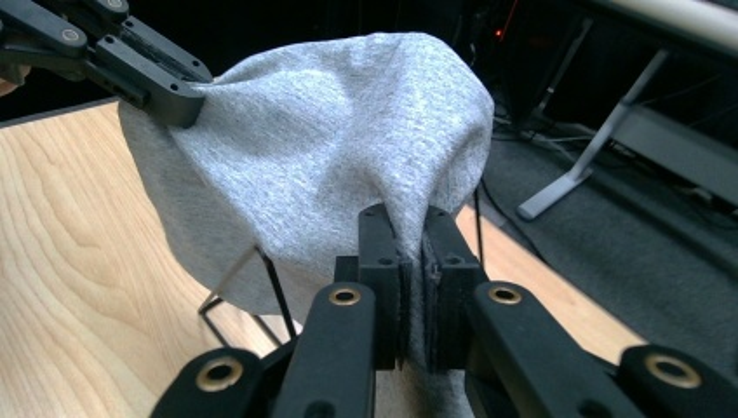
Operator: how far is it the surface at (709, 161) to the surface at (411, 286)
Use feet.
Robot: 5.2 ft.
Operator: So which is further, the grey metal frame leg at (599, 141) or the surface at (496, 39)?
Robot: The surface at (496, 39).
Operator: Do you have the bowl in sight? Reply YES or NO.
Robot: NO.
Operator: How much further from the camera does the surface at (634, 175) appear to be than the surface at (260, 216) in feet?
Robot: 5.1 ft.
